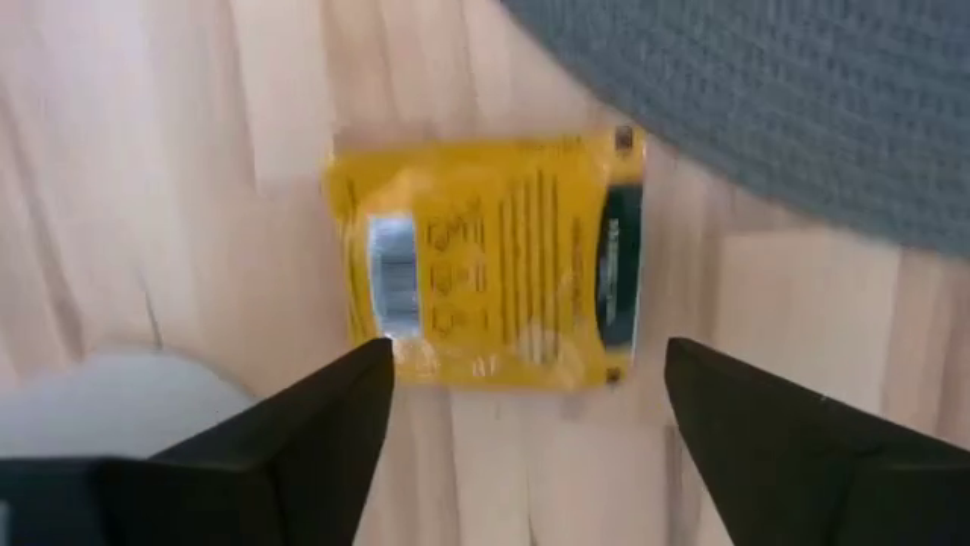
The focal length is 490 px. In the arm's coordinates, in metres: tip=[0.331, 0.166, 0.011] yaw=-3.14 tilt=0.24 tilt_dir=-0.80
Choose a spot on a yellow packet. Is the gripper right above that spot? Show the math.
Yellow packet: at (488, 255)
Going straight down, the gripper lands at: (538, 347)
Offset right in the picture ≈ -0.011 m
Offset up in the picture ≈ 0.023 m
Picture right, in the arm's axes = (cos(yaw), sin(yaw)) = (cos(-3.14), sin(-3.14)) = (-1.000, -0.002)
Picture up, in the arm's axes = (-sin(yaw), cos(yaw)) = (0.002, -1.000)
Move = offset right × picture right + offset up × picture up = -0.011 × (-1.000, -0.002) + 0.023 × (0.002, -1.000) = (0.011, -0.023) m
Goal = tip + move = (0.331, 0.166) + (0.011, -0.023) = (0.342, 0.143) m
Distance to move = √(0.011² + (-0.023)²) = 0.025 m
Lined up (within 0.02 m)? 0.025 ≥ 0.02, so no
